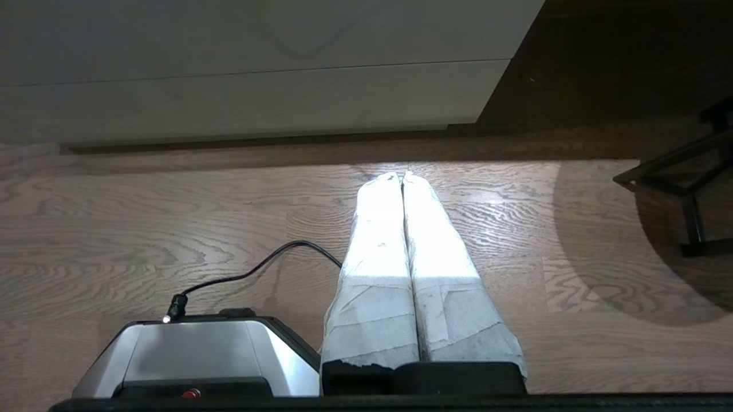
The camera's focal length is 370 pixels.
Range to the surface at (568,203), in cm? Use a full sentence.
The surface at (568,203) appears at a camera distance of 88.3 cm.
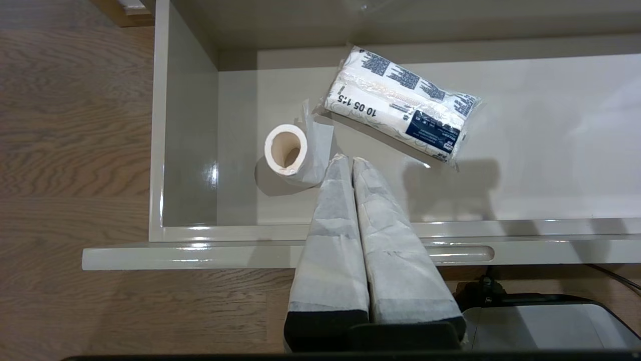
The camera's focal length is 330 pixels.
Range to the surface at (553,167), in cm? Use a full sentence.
The surface at (553,167) appears at a camera distance of 48.1 cm.
